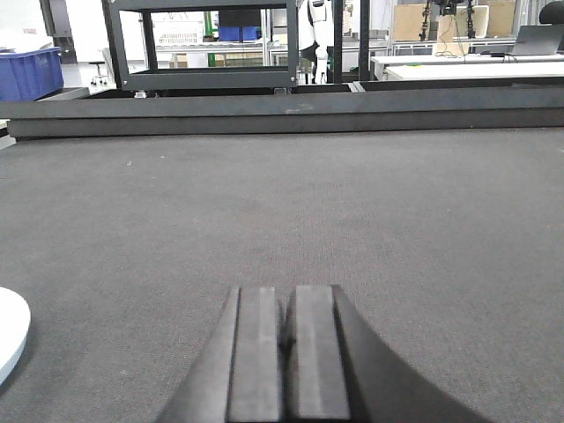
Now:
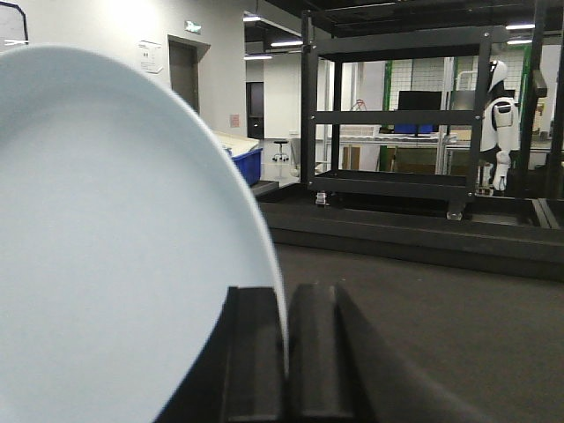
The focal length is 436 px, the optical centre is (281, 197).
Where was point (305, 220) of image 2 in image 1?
[113, 105]
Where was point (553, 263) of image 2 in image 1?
[367, 116]
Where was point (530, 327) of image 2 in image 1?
[349, 167]
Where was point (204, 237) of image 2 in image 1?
out of view
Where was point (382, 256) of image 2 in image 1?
[207, 135]
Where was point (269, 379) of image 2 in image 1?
on the gripper
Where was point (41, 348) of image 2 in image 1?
out of view
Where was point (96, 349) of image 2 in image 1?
out of view
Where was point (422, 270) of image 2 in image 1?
[249, 141]
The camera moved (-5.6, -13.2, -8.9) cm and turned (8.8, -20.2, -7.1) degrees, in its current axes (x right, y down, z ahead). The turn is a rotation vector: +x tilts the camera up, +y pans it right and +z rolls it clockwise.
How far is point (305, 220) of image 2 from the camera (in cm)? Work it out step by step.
In image 1: (113, 105)
Lens distortion: small
With the camera's turn undone = (113, 105) rotated by (-8.8, 20.2, 7.1) degrees = (283, 168)
Parallax in y = 168 - 220 = -52 px
Pixels from centre = 168 - 197 = -29 px
Depth = (focal length · move down - pixels from centre · move ahead) / parallax = (436 · (-13.2) - (-29) · (-8.9)) / (-52) = (-5755.2 - 258.1) / (-52) = -6013.3 / (-52) = 115.6 cm
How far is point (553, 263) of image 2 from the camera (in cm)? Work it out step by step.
In image 1: (367, 116)
Lens distortion: small
With the camera's turn undone = (367, 116) rotated by (-8.8, 20.2, 7.1) degrees = (550, 201)
Parallax in y = 201 - 263 = -62 px
Pixels from centre = 201 - 197 = 4 px
Depth = (focal length · move down - pixels from centre · move ahead) / parallax = (436 · (-13.2) - 4 · (-8.9)) / (-62) = (-5755.2 - (-35.6)) / (-62) = -5719.6 / (-62) = 92.3 cm
